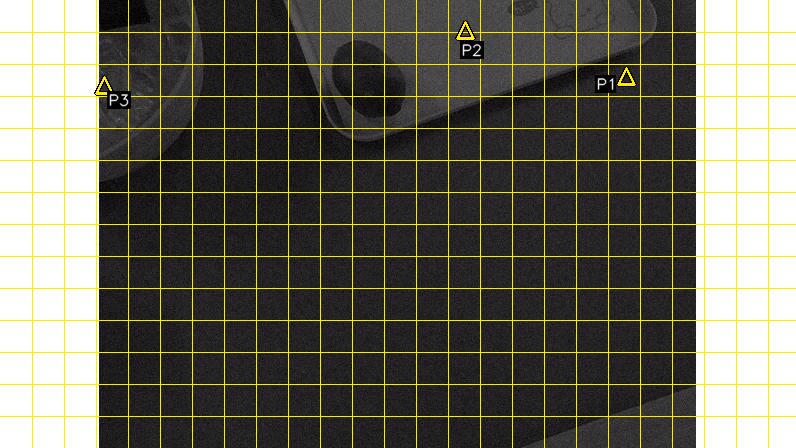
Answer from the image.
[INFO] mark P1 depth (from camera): 0.47 meters.
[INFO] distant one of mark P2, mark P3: Mark P2.
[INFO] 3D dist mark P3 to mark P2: 0.30 meters.
